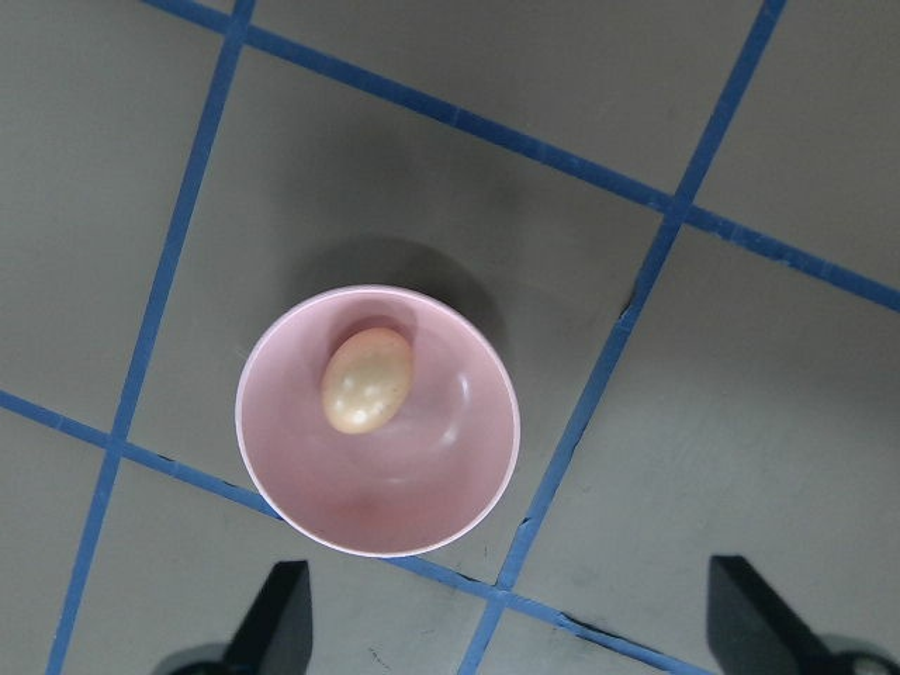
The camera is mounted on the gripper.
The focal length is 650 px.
- In the wrist-mounted camera's picture, how far above or below the tool's aim does the egg at (x=367, y=380) appear?
A: down by 2.0 centimetres B: up by 2.0 centimetres
- B
- Would the hand remain short of the pink bowl at (x=401, y=488) following a 30 centimetres forward move along its axis?
A: Yes B: No
- B
- Is the egg at (x=367, y=380) to the gripper's left or to its right?
A: left B: right
- A
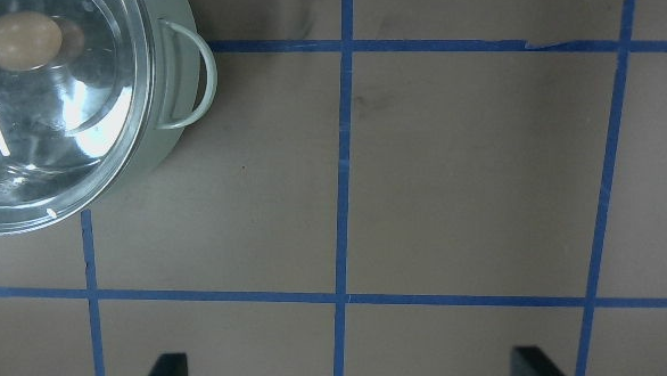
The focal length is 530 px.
- In the wrist-mounted camera's picture, how far above or below the tool's aim does the lid at (x=46, y=58) appear?
A: down by 11.8 centimetres B: up by 11.8 centimetres
- B
- Would the hand remain short of the tan egg at (x=25, y=40) following a 50 centimetres forward move along its axis?
A: No B: Yes
- A
- Is the tan egg at (x=25, y=40) to the gripper's left or to its right?
A: right B: left
- B
